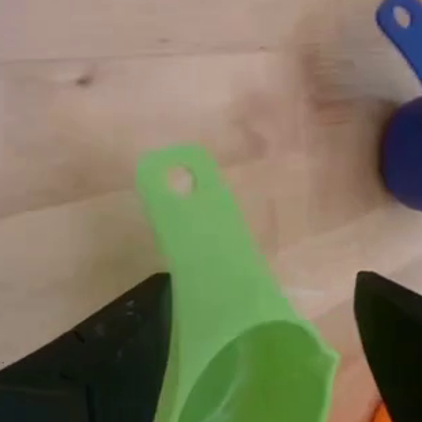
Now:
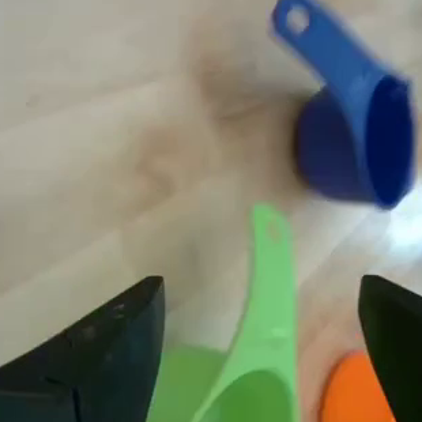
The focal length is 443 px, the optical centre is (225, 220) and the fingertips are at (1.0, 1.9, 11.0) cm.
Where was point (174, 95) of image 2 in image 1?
[279, 69]
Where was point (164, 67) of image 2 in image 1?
[273, 43]
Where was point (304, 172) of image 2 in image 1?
[386, 175]
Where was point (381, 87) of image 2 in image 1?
out of view
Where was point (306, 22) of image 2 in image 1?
[408, 22]
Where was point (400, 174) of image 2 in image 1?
out of view
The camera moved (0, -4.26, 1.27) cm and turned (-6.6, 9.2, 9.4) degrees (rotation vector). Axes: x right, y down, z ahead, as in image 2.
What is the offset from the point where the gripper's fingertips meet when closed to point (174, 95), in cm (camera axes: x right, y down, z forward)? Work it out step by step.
Same point in image 1: (279, 69)
Lens distortion: small
Without the rotation = (279, 69) rotated by (6.6, -9.2, -9.4) degrees = (178, 9)
Shift in y = 9 - 95 = -86 px
Pixels from centre = 9 - 220 = -211 px
Depth = (focal length × move down - pixels from centre × move ahead) / shift = (443 × (-4.26) - (-211) × 1.27) / (-86) = (-1887.18 - (-267.97)) / (-86) = -1619.21 / (-86) = 18.8 cm
Right of the camera = (x - centre x) × depth / focal length = (174 - 225) × 18.8 / 443 = -2.2 cm
Down from the camera = (y - centre y) × depth / focal length = (95 - 220) × 18.8 / 443 = -5.3 cm
From the fingertips = (right, down, depth) - fingertips = (-2.2, -5.3, 18.8) - (1.0, 1.9, 11.0) = (-3.2, -7.2, 7.8) cm
If I closed now, would that point be between the fingertips? no
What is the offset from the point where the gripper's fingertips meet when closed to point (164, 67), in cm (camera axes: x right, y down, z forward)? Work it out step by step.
Same point in image 1: (273, 43)
Lens distortion: small
Without the rotation = (273, 43) rotated by (6.6, -9.2, -9.4) degrees = (167, -19)
Shift in y = -19 - 67 = -86 px
Pixels from centre = -19 - 220 = -239 px
Depth = (focal length × move down - pixels from centre × move ahead) / shift = (443 × (-4.26) - (-239) × 1.27) / (-86) = (-1887.18 - (-303.53)) / (-86) = -1583.65 / (-86) = 18.4 cm
Right of the camera = (x - centre x) × depth / focal length = (164 - 225) × 18.4 / 443 = -2.5 cm
Down from the camera = (y - centre y) × depth / focal length = (67 - 220) × 18.4 / 443 = -6.4 cm
From the fingertips = (right, down, depth) - fingertips = (-2.5, -6.4, 18.4) - (1.0, 1.9, 11.0) = (-3.5, -8.3, 7.4) cm
If I closed now, would that point be between the fingertips? no
